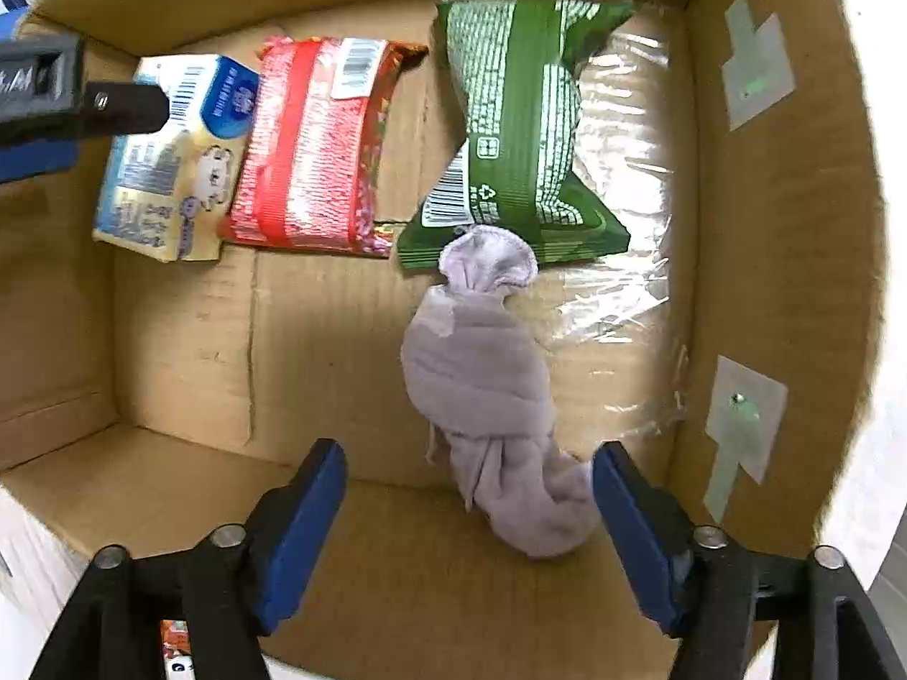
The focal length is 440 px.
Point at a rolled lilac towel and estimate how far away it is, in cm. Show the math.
Pixel: (499, 377)
Endpoints: (422, 416), (550, 382)
Span in the image = sqrt((550 - 422)^2 + (416 - 382)^2) = 132 px
Actual span ≈ 4.5 cm
Distance from the camera = focal length * actual span / span in the image = 440 * 4.5 / 132 = 15.0 cm
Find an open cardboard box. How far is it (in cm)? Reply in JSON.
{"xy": [780, 247], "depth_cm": 10.8}
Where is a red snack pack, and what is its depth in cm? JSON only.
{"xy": [320, 147], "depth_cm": 15.3}
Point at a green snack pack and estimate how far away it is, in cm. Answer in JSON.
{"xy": [520, 132], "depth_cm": 12.5}
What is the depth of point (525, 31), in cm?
12.1
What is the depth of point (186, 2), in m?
0.137
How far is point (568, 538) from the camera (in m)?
0.141
